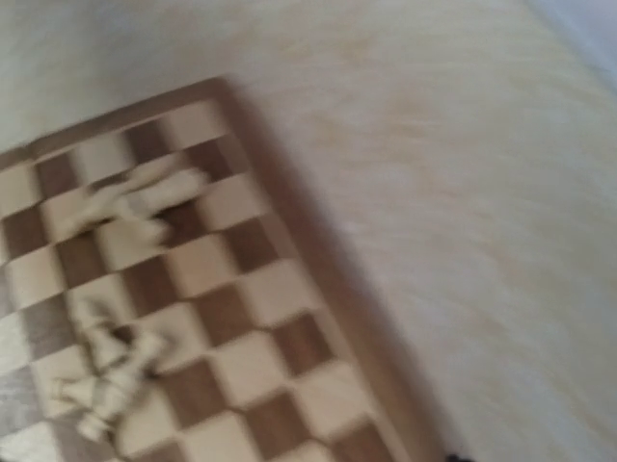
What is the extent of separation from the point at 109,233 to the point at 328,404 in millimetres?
151

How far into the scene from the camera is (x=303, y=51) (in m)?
0.38

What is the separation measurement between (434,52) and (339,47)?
0.267 feet

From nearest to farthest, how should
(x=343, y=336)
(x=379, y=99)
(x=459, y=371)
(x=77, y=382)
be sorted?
(x=77, y=382)
(x=343, y=336)
(x=459, y=371)
(x=379, y=99)

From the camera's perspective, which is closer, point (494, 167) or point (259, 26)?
point (494, 167)

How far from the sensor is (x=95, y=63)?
36.4 cm

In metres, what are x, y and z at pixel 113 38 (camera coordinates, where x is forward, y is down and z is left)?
(0.378, -0.160, 0.159)

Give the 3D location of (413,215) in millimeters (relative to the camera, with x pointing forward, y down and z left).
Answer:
(316, -11, -71)

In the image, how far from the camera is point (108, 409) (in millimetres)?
210

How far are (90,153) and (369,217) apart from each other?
18.1 cm

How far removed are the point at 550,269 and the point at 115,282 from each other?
0.885 feet

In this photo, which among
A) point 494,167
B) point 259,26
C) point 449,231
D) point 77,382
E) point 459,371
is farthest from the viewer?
point 259,26

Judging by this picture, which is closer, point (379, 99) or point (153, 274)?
point (153, 274)

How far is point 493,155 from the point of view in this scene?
0.35 meters

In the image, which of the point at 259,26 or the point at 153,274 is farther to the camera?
the point at 259,26

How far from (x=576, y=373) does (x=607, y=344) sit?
34mm

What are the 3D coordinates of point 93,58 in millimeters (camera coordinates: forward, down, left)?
(366, -140, 170)

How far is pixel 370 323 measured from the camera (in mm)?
254

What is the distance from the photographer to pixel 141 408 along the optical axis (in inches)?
8.78

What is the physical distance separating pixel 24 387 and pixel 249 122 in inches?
8.01

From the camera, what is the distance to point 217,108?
1.036 ft

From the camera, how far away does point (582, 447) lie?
0.826ft

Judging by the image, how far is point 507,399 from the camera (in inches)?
10.36
